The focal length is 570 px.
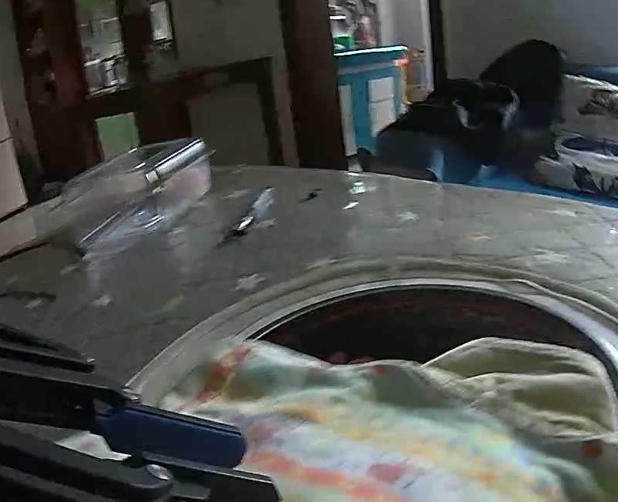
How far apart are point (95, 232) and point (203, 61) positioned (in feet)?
8.952

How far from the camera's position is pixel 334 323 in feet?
1.199

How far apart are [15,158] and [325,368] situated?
4.746 m

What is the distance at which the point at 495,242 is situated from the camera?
1.483 ft

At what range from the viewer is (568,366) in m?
0.257

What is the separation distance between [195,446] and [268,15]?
2.862 metres

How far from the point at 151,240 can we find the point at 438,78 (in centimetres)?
197.5

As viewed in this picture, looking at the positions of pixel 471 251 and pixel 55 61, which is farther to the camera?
pixel 55 61

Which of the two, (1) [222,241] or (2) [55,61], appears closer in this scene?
(1) [222,241]

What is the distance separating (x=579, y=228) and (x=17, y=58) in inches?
203.50

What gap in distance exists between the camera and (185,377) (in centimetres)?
31.0

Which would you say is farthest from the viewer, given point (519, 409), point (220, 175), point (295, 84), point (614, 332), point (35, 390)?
point (295, 84)

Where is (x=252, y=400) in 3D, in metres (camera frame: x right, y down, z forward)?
(-0.029, 0.074, 0.279)

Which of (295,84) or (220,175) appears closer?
(220,175)

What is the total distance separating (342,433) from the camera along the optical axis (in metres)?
0.230

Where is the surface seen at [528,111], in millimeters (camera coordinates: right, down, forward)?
(710, -497, 1797)

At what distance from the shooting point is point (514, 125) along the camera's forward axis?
1.565m

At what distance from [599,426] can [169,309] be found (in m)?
0.312

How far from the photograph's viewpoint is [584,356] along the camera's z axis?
266 mm

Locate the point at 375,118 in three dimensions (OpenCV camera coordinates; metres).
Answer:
(0.417, -0.882, 3.718)

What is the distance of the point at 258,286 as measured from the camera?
1.422 ft

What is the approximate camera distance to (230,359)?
303 mm

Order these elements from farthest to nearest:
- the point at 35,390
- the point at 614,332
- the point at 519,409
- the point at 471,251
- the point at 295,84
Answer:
the point at 295,84 > the point at 471,251 > the point at 614,332 > the point at 519,409 > the point at 35,390
